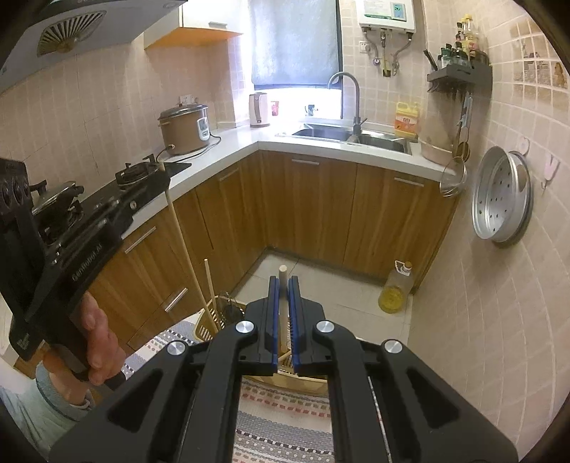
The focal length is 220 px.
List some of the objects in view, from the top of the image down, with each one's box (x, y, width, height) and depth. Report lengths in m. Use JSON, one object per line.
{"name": "metal faucet", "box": [327, 72, 39, 63], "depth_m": 1.166}
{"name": "white electric kettle", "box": [249, 92, 21, 35], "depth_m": 1.272}
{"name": "yellow detergent bottle", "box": [394, 102, 25, 38], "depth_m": 1.048}
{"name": "stainless steel sink", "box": [283, 124, 128, 31], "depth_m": 1.047}
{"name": "plastic oil bottle", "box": [378, 261, 36, 53], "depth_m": 1.128}
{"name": "yellow plastic basket", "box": [194, 296, 134, 100], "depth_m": 0.258}

